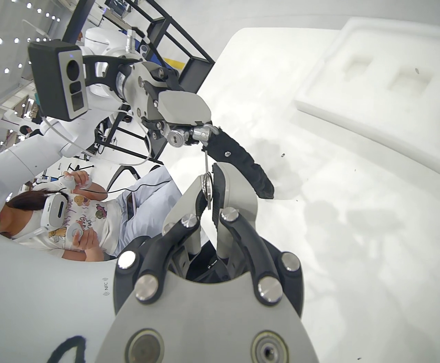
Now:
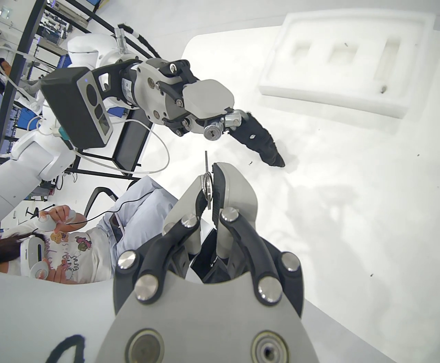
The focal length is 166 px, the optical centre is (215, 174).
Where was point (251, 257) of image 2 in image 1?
on the gripper
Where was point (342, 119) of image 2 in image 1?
[389, 165]
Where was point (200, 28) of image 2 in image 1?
[258, 18]
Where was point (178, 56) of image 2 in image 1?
[228, 45]
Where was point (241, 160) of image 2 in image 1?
hidden
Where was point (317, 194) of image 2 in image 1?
[329, 246]
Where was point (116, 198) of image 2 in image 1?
[138, 178]
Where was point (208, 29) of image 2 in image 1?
[265, 20]
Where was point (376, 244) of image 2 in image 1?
[379, 330]
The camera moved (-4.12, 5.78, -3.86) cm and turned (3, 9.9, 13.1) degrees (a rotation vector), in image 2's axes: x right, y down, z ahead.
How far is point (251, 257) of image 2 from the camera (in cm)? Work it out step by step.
Same point in image 1: it moves with the camera, so can't triangulate
Depth by eye ≈ 6.7 cm
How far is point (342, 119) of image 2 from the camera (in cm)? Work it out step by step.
Same point in image 1: (389, 165)
Lens distortion: too large to triangulate
Depth by eye ≈ 33.5 cm
